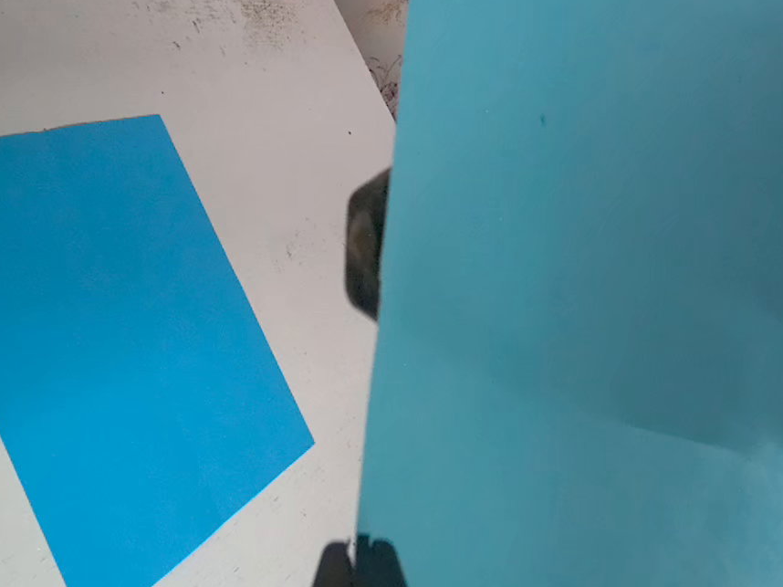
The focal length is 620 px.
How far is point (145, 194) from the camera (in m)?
0.498
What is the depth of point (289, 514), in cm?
47.6
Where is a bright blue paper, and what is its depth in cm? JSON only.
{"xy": [131, 383], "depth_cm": 43.0}
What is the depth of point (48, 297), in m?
0.413
